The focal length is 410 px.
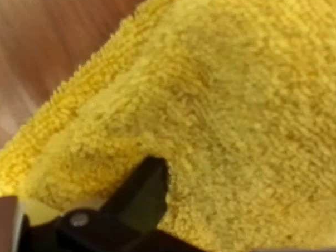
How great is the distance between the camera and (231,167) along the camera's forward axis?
147 mm

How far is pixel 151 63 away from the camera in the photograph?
138 mm

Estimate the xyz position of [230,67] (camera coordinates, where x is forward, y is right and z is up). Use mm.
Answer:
(136, 21, 20)

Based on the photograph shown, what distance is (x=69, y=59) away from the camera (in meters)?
0.154

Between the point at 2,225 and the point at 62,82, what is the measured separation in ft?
0.215

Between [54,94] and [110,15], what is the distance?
3.5cm

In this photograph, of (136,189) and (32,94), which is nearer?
(136,189)

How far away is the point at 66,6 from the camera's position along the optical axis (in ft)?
0.492

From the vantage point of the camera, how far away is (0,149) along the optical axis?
0.163 meters

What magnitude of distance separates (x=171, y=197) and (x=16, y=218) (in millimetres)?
58

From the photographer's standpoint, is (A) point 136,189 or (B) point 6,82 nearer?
(A) point 136,189

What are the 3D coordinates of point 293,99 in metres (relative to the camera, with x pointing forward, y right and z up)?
(0.138, 0.043, 0.009)

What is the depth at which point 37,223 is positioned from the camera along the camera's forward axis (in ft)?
0.349

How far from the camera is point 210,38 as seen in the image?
0.438 feet

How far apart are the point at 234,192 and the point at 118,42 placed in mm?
69

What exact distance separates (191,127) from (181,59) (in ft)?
0.079

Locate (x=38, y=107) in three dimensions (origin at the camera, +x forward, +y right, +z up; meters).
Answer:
(0.159, -0.049, 0.007)

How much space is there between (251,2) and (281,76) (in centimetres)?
2.7

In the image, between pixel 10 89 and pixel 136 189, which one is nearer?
pixel 136 189

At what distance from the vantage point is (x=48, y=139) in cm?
14.6

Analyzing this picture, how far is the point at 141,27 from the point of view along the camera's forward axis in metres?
0.142
